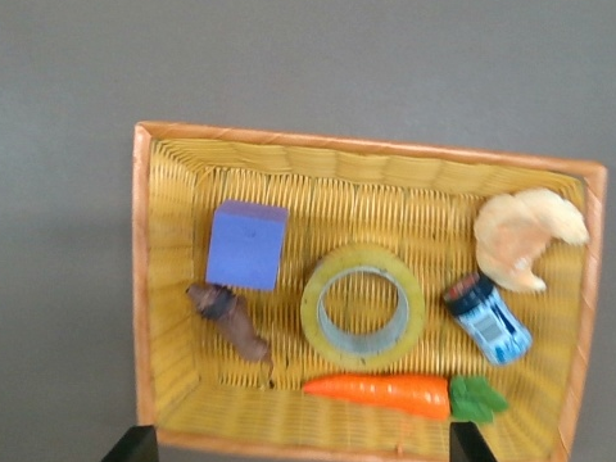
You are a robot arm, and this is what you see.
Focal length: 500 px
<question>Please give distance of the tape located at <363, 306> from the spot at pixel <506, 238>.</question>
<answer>Around 14.9 centimeters.</answer>
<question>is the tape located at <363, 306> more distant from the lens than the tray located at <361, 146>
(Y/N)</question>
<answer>Y.</answer>
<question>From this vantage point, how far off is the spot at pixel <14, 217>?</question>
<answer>Around 49.5 centimeters.</answer>
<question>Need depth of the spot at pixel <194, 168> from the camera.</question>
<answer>Around 45.4 centimeters.</answer>
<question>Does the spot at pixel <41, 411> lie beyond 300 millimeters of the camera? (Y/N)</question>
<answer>Y.</answer>
